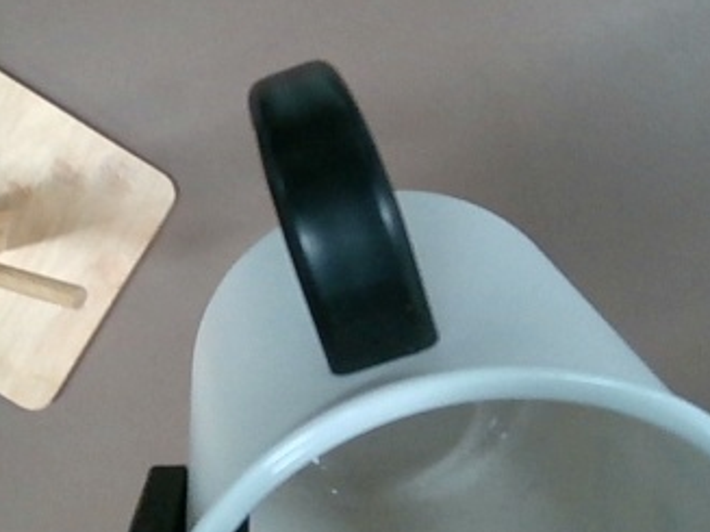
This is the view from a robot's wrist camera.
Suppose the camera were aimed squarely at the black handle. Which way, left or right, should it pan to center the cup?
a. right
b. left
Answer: a
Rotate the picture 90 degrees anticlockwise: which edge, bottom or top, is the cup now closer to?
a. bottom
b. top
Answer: b
